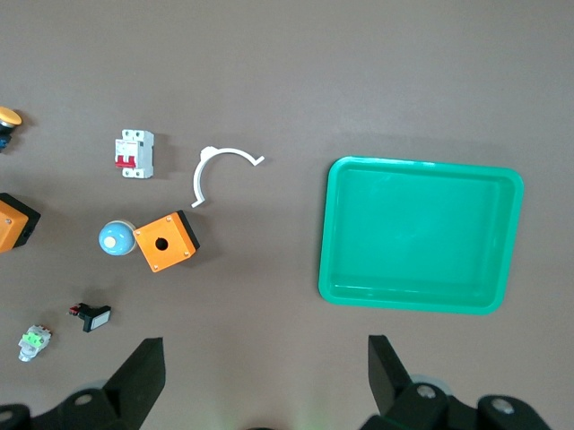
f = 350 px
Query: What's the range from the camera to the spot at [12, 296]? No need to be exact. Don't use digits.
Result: Six hundred sixty millimetres
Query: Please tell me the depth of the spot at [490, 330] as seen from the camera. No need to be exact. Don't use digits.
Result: Six hundred fifty-four millimetres
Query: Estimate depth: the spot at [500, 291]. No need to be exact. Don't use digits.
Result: Six hundred nine millimetres
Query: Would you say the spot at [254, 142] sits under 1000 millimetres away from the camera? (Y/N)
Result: Y
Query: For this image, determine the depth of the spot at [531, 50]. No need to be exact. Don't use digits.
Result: Five hundred sixty-nine millimetres
